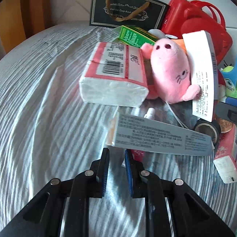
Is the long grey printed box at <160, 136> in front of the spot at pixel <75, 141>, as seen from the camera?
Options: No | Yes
Yes
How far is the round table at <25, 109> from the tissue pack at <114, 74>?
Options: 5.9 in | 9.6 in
5.9 in
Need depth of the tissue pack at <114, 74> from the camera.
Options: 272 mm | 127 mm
127 mm
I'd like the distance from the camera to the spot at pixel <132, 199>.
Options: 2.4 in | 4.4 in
4.4 in
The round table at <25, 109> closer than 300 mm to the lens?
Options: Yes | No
Yes
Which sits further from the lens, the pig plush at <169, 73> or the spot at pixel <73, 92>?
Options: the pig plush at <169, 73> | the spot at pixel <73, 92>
the spot at pixel <73, 92>
